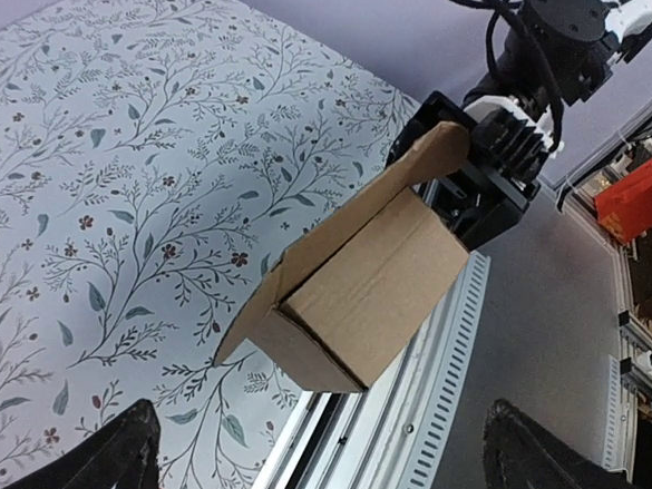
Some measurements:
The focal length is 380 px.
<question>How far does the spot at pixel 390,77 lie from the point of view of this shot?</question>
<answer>Around 705mm</answer>
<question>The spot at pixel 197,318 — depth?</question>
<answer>Around 340mm</answer>
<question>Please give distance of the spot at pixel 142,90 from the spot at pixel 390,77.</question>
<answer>Around 478mm</answer>
